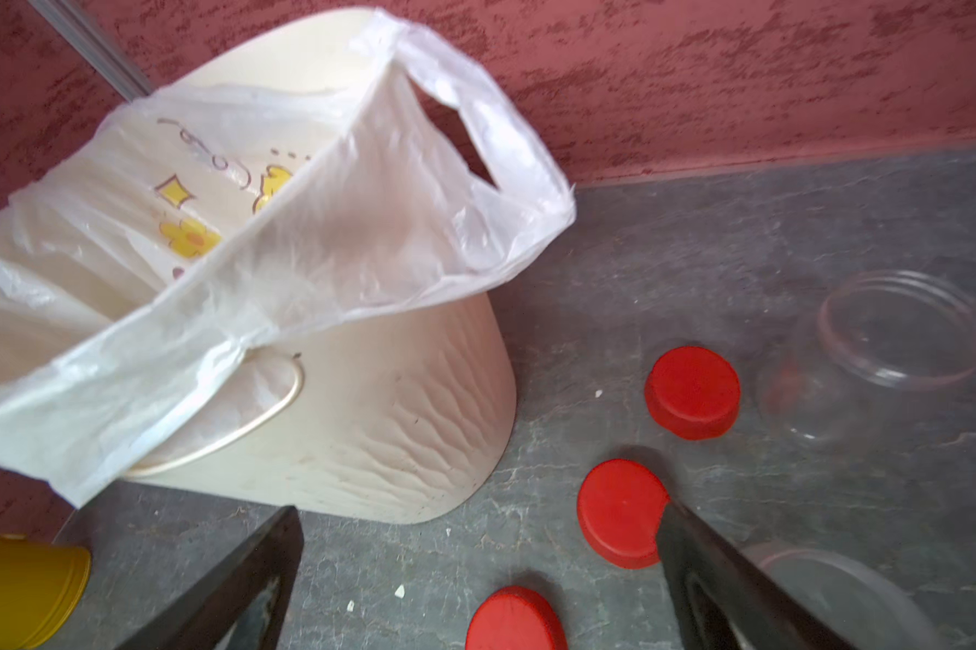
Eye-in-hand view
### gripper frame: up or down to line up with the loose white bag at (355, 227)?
up

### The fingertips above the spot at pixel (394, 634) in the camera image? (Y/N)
Y

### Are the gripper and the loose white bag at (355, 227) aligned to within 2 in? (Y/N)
N

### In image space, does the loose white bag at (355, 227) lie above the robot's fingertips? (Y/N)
Y

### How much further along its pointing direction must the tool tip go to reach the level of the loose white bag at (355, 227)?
61 mm

